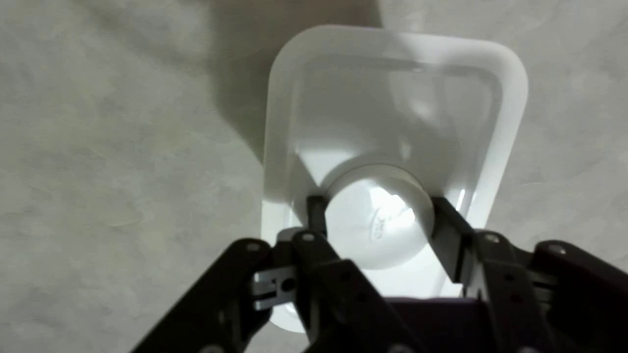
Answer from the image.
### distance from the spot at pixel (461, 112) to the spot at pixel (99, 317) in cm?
41.9

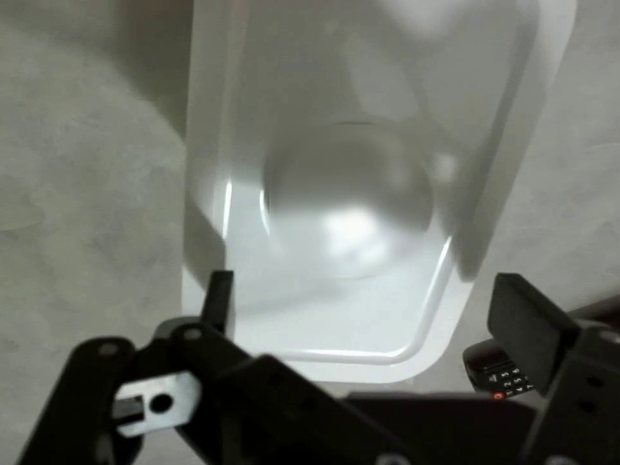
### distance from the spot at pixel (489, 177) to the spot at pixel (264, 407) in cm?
12.6

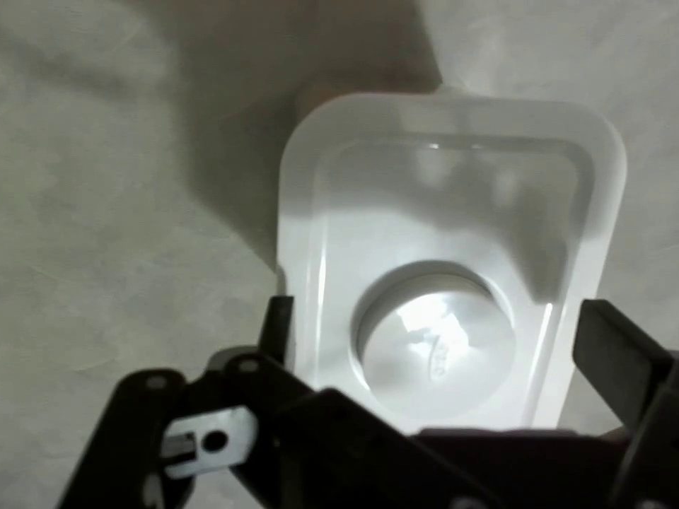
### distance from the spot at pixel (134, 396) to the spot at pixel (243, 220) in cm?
22.7

